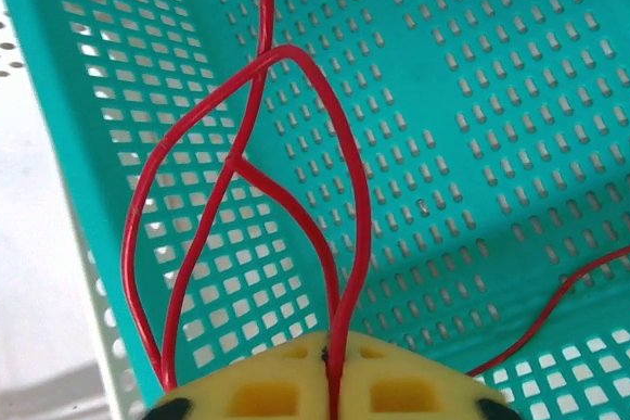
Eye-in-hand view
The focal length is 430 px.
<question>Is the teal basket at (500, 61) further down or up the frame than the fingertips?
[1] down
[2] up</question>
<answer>[2]</answer>
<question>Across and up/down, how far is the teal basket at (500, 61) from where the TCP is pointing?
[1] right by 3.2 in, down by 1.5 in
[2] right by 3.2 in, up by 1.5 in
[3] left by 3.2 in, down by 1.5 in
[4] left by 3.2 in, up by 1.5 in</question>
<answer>[2]</answer>
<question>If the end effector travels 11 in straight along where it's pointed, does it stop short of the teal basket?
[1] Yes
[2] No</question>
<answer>[2]</answer>
